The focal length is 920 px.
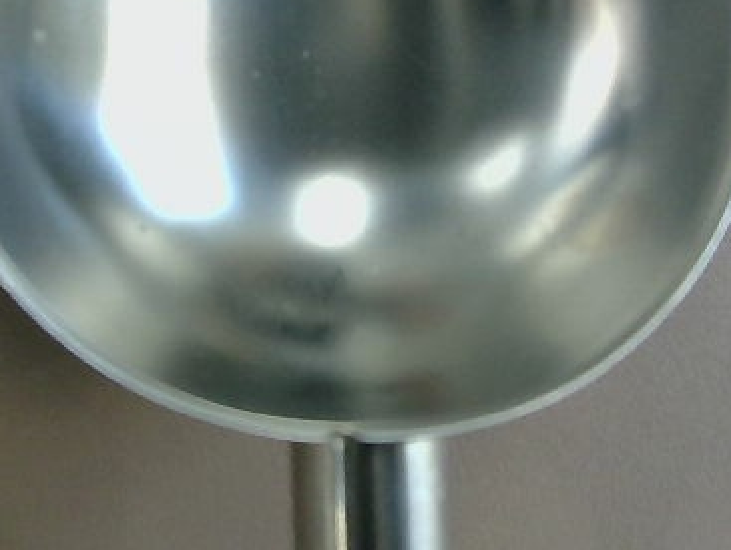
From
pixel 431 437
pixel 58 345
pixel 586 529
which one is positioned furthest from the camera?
pixel 586 529

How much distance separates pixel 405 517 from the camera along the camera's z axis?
0.11 meters

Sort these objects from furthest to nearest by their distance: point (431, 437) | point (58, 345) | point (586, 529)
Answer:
point (586, 529), point (58, 345), point (431, 437)

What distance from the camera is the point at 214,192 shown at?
0.12 meters

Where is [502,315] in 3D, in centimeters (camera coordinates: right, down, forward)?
(1.8, 0.5, 12.1)

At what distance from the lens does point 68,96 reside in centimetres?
11.2

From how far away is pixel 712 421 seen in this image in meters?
0.17

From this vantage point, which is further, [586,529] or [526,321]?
[586,529]

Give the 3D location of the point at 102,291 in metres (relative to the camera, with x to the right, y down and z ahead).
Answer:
(-0.032, 0.002, 0.113)

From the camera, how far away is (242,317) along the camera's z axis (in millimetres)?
117

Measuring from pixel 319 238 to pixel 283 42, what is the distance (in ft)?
0.09

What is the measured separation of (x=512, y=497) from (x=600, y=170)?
64 millimetres

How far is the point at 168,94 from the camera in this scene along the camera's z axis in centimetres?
11.6

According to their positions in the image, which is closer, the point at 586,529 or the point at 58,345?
the point at 58,345

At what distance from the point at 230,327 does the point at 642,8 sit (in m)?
0.07

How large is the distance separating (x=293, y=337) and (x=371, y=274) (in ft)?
0.04

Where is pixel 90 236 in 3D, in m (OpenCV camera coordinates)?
(-0.034, -0.005, 0.113)

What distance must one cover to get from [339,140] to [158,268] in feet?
0.10

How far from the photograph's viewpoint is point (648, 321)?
4.87 inches

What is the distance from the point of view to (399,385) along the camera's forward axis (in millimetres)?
115

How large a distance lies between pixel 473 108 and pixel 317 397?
0.143 feet

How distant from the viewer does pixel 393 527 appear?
11.2 cm
